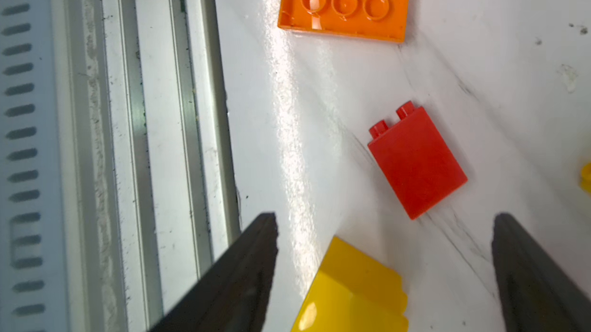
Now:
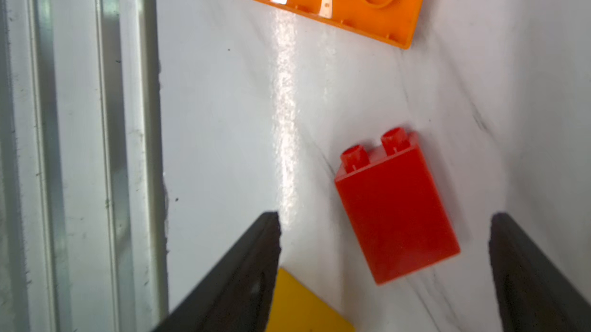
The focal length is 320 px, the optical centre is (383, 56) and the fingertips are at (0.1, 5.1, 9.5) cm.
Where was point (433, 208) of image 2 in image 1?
[442, 151]
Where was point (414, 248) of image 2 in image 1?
[434, 185]
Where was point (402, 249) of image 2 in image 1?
[425, 188]
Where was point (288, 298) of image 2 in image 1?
[342, 258]
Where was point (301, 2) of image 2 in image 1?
[326, 26]
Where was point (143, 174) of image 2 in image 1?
[218, 183]
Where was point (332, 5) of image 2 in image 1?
[348, 23]
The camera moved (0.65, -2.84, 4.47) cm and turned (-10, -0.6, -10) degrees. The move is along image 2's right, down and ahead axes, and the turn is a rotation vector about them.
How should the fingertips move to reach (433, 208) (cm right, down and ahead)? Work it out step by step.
Match in image 1: (442, 151)
Lens distortion: small
Without the rotation = (442, 151) rotated by (10, 0.6, 10) degrees = (431, 102)
Shift in y = 102 - 208 = -106 px
Pixels from centre = 102 - 56 = 46 px
Depth = (focal length * move down - pixels from centre * move ahead) / shift = (320 * (-2.84) - 46 * 4.47) / (-106) = (-908.8 - 205.62) / (-106) = -1114.42 / (-106) = 10.5 cm
Right of the camera ≈ 1.7 cm
Down from the camera ≈ 4.7 cm
Offset = (right, down, depth) - fingertips = (1.7, 4.7, 10.5) - (0.1, 5.1, 9.5) = (1.6, -0.4, 1.0) cm
Is that point where the fingertips would close? maybe
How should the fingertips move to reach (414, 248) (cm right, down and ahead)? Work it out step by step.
Match in image 1: (434, 185)
Lens distortion: small
Without the rotation = (434, 185) rotated by (10, 0.6, 10) degrees = (417, 131)
Shift in y = 131 - 248 = -117 px
Pixels from centre = 131 - 56 = 75 px
Depth = (focal length * move down - pixels from centre * move ahead) / shift = (320 * (-2.84) - 75 * 4.47) / (-117) = (-908.8 - 335.25) / (-117) = -1244.05 / (-117) = 10.6 cm
Right of the camera ≈ 1.1 cm
Down from the camera ≈ 6.0 cm
Offset = (right, down, depth) - fingertips = (1.1, 6.0, 10.6) - (0.1, 5.1, 9.5) = (1.0, 0.9, 1.1) cm
Is that point where the fingertips would close? maybe
